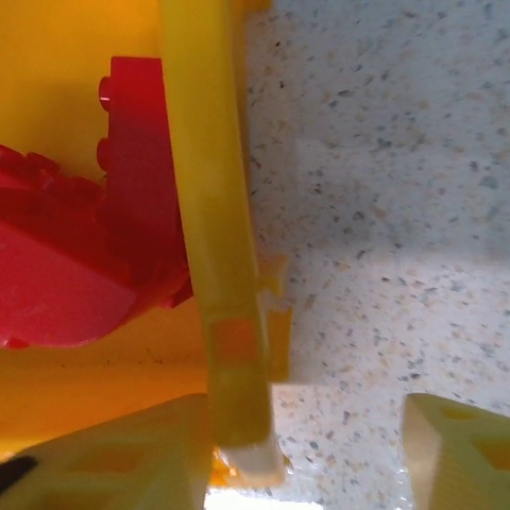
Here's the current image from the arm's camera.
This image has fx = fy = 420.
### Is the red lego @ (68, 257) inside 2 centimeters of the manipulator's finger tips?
No

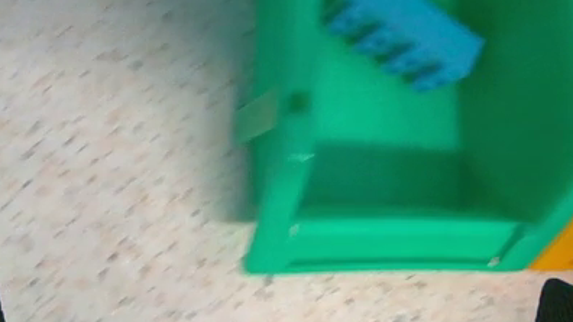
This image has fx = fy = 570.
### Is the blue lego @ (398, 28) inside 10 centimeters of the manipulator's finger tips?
No

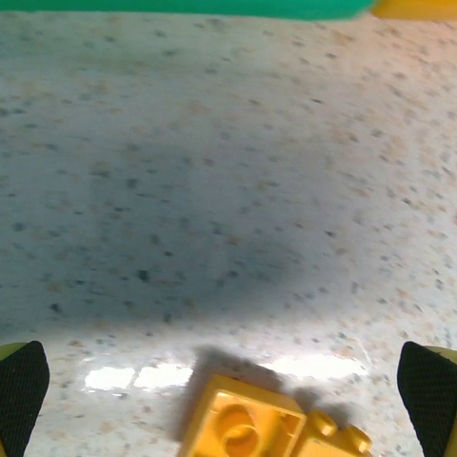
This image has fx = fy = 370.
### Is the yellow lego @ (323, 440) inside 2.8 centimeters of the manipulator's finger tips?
No

